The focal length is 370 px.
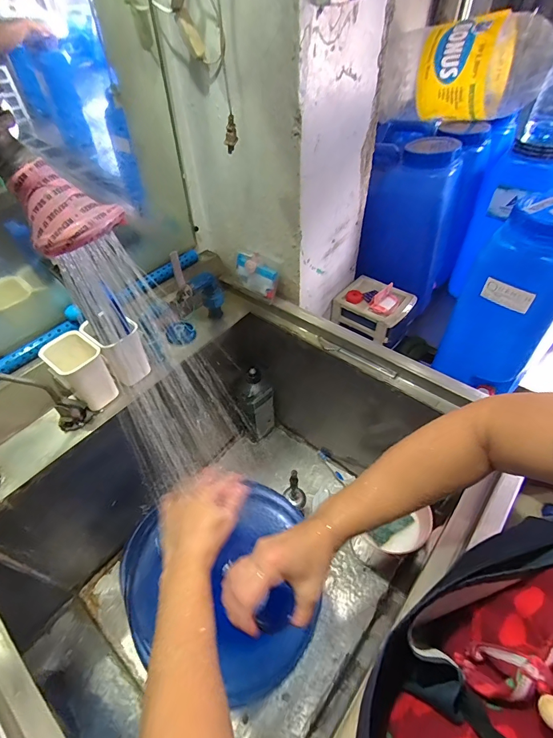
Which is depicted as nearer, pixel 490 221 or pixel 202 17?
pixel 202 17

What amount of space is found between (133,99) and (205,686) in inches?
36.03

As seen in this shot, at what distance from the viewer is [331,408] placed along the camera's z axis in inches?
40.45

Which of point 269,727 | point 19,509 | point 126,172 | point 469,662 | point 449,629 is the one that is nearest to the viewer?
point 469,662

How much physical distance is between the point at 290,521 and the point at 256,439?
0.49 meters

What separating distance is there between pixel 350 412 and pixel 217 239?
568 millimetres

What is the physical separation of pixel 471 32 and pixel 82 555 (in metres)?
1.40

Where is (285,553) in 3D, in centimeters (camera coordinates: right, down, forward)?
(0.9, 19.1, 38.0)

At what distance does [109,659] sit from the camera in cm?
70.2

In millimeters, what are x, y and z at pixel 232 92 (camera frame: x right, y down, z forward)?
(-68, -424, 567)

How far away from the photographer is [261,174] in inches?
24.97

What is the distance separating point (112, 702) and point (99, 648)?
0.09 m

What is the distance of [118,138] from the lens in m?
1.08

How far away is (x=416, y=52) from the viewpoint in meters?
0.92

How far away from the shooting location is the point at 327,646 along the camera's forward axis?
69.8cm

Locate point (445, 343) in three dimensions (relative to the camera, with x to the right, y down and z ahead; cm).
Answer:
(36.6, -5.3, 81.0)

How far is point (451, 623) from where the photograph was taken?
0.27 metres

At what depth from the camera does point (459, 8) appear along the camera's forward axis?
947 mm

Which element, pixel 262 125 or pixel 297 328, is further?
pixel 297 328

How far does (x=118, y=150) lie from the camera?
113.0cm

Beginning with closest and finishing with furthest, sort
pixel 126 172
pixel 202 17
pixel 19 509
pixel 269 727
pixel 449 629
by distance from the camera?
pixel 449 629 < pixel 202 17 < pixel 269 727 < pixel 19 509 < pixel 126 172

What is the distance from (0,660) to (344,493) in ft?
1.40
